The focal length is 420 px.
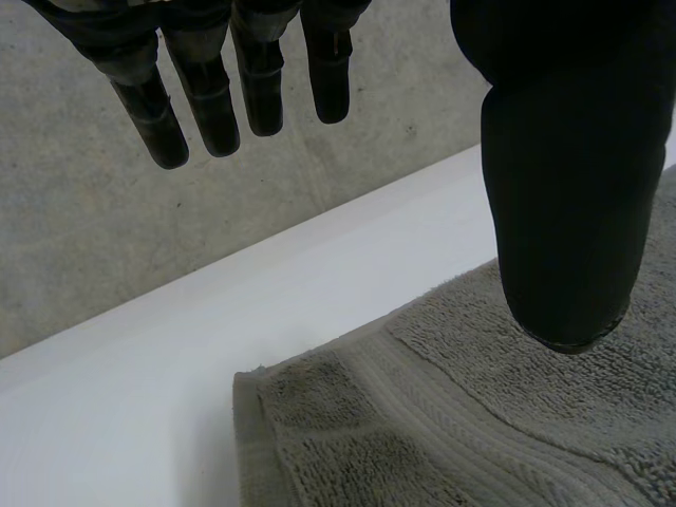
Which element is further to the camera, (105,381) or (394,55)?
(394,55)

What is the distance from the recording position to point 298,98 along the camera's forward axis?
654 millimetres

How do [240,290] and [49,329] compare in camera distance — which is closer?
[240,290]

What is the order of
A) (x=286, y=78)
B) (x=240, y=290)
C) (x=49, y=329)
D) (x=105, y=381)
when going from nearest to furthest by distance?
(x=105, y=381)
(x=240, y=290)
(x=49, y=329)
(x=286, y=78)

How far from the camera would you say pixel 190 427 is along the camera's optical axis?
0.269 metres

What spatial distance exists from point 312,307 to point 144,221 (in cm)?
34.0

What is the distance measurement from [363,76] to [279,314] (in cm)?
47.7

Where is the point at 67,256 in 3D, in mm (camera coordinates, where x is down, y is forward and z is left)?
(-1, 557, 369)

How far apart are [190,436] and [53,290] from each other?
1.388 ft

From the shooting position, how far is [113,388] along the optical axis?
1.153ft

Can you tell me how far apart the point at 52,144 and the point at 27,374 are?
0.286 meters

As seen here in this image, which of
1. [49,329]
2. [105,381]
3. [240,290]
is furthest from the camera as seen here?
[49,329]

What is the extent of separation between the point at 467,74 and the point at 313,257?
51.6 cm

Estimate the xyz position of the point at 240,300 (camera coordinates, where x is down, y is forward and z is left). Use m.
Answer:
(0.048, 0.456, 0.108)

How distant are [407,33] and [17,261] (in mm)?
689

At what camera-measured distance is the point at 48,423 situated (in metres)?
0.334

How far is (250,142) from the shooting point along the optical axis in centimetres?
63.5

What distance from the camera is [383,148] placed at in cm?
73.4

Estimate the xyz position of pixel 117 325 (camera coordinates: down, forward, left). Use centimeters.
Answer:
(8.5, 50.8, 27.3)

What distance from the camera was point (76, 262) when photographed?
563 mm

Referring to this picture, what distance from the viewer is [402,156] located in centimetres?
75.3

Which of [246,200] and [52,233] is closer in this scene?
[52,233]

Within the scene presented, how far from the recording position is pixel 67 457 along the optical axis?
0.279m
